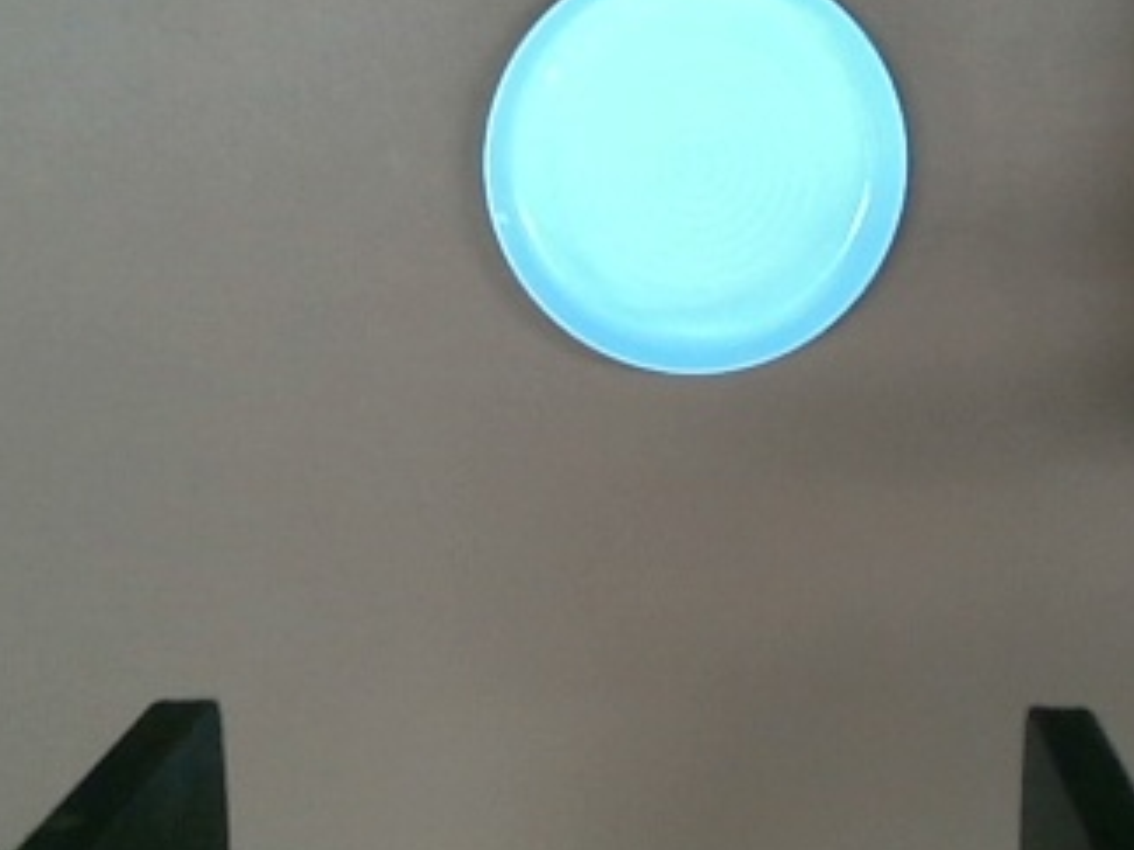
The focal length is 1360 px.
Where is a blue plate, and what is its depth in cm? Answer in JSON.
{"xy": [698, 159], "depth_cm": 60.9}
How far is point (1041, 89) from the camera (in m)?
0.621
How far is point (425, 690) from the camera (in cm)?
64.1
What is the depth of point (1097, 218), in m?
0.632
